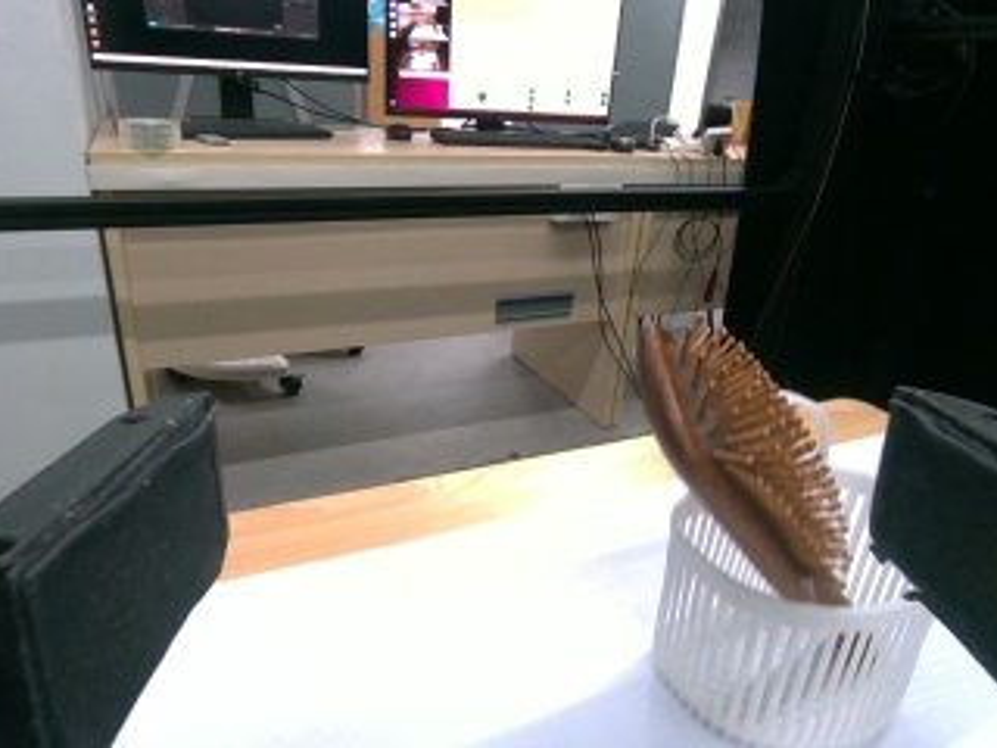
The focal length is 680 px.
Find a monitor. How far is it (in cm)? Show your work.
Pixel: (496, 63)
Edge pixels: (387, 65), (615, 65)
Size in pixels = 615 − 387 = 228 px
Real size ≈ 59.1 cm
Distance from the camera = focal length × real size ÷ size in pixels = 680 × 59.1 ÷ 228 = 176.3 cm
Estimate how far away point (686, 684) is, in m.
0.324
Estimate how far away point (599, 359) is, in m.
1.829
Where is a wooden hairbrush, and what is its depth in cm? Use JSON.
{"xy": [727, 425], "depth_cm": 23.6}
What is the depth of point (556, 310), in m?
1.670
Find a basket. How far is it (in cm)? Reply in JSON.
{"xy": [786, 671], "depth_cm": 28.5}
